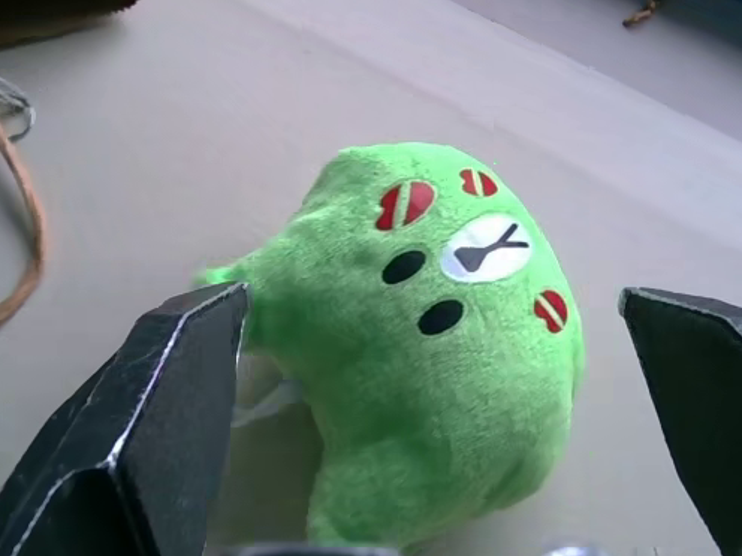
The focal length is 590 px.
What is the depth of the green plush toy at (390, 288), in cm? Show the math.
Actual size ≈ 9.3 cm
Endpoints: (338, 158), (480, 515)
Size in pixels = √((480 - 338)² + (515 - 158)²) = 384 px
Distance from the camera = focal length × actual size / size in pixels = 590 × 9.3 / 384 = 14.3 cm
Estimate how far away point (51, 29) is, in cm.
21.0
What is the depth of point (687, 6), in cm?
28.5
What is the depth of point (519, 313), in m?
0.135
